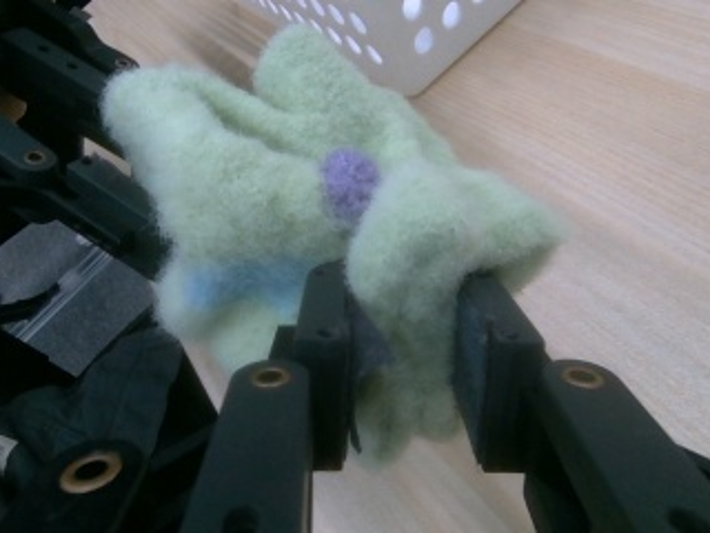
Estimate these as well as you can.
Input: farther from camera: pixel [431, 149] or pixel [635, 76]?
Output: I'd go with pixel [635, 76].
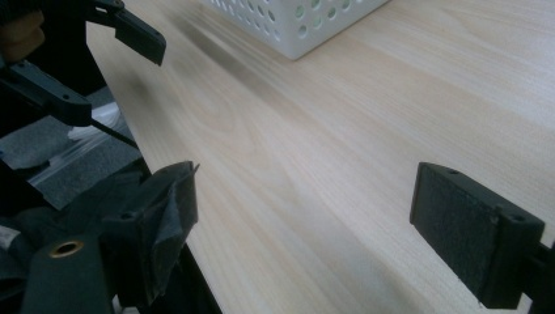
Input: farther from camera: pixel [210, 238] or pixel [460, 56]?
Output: I'd go with pixel [460, 56].
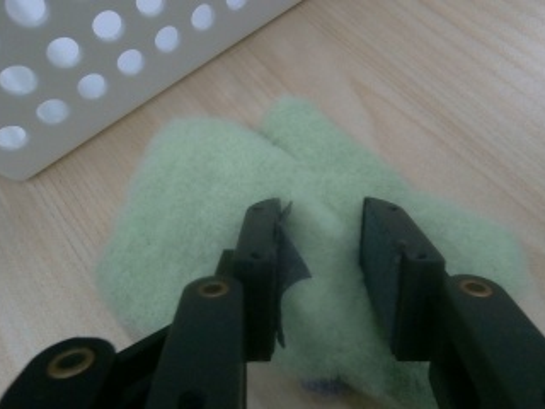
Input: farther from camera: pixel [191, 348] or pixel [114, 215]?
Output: I'd go with pixel [114, 215].
